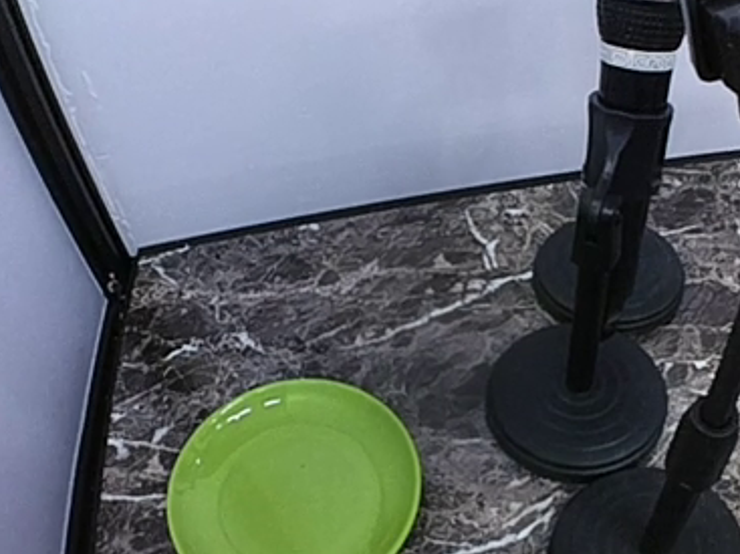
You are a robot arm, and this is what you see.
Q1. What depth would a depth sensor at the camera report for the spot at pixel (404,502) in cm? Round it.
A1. 37

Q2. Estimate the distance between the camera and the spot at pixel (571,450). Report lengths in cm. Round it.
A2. 37

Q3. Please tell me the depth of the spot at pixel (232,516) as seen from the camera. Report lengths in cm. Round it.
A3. 39

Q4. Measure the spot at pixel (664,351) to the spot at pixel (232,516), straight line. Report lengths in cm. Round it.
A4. 29

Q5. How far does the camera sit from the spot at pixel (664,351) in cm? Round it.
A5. 42

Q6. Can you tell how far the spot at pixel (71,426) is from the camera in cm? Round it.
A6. 49

